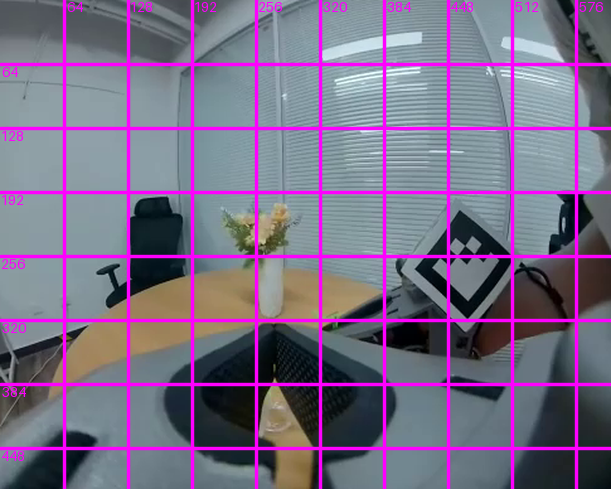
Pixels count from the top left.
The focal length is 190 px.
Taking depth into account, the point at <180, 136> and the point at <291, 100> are 1.195 metres apart.
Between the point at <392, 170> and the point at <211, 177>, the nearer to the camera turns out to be the point at <392, 170>.
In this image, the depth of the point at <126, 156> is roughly 1.173 metres.
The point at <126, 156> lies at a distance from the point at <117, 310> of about 1.645 metres.
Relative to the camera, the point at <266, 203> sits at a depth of 1.150 metres.
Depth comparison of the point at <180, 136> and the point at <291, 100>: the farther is the point at <180, 136>.
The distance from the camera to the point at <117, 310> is 0.417 metres.
